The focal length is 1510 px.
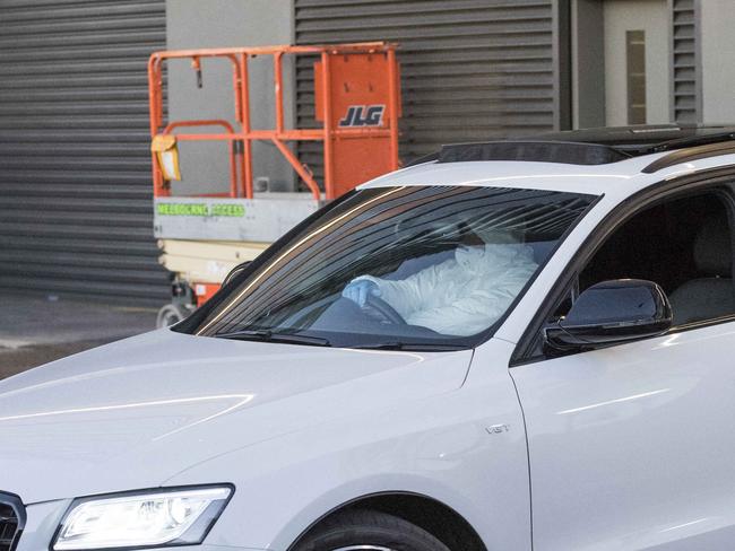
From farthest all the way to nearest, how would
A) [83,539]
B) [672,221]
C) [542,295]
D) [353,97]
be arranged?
[353,97]
[672,221]
[542,295]
[83,539]

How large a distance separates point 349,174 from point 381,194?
5.69 m

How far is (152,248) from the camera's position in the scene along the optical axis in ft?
45.9

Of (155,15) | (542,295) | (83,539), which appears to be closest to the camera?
(83,539)

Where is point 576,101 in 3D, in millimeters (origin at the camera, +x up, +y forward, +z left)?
(1295, 11211, -1546)

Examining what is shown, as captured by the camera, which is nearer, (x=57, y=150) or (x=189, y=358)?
(x=189, y=358)

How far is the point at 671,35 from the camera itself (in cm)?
1048

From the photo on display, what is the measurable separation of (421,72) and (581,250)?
7583 mm

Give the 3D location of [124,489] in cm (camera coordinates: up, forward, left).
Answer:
(-52, 368, 59)

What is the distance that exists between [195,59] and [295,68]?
1464 mm

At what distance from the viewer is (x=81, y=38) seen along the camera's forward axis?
46.9 ft

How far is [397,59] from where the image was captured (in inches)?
469

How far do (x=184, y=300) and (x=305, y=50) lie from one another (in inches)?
82.2

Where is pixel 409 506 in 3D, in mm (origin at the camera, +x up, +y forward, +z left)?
(-622, 4066, -114)

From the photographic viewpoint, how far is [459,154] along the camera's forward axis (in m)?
5.46

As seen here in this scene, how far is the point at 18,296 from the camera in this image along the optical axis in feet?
49.8

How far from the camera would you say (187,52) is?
436 inches

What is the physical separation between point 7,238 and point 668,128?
35.0 ft

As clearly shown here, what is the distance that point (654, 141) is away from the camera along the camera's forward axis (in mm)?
5086

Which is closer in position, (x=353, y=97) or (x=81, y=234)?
(x=353, y=97)

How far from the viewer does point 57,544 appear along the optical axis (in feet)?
12.0

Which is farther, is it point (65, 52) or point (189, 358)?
point (65, 52)

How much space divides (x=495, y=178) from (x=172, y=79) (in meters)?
8.86
